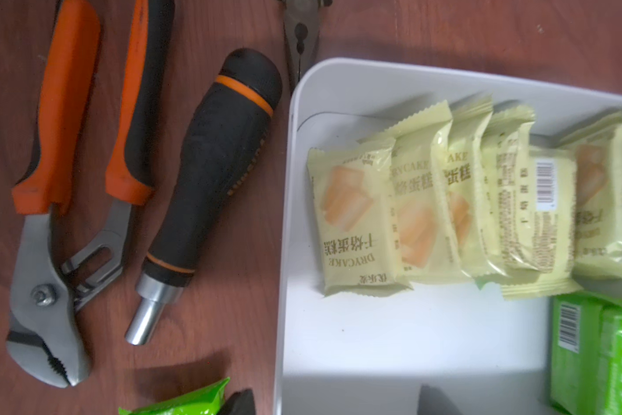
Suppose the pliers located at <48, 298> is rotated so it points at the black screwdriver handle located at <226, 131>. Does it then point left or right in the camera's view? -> right
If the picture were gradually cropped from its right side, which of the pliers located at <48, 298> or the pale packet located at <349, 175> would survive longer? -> the pliers
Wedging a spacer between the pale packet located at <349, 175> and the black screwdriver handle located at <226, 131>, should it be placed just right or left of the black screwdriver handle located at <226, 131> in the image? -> right
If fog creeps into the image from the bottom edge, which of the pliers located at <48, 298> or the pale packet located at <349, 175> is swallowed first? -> the pliers
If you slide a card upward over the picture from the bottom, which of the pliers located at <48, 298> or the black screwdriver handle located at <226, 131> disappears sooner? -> the pliers
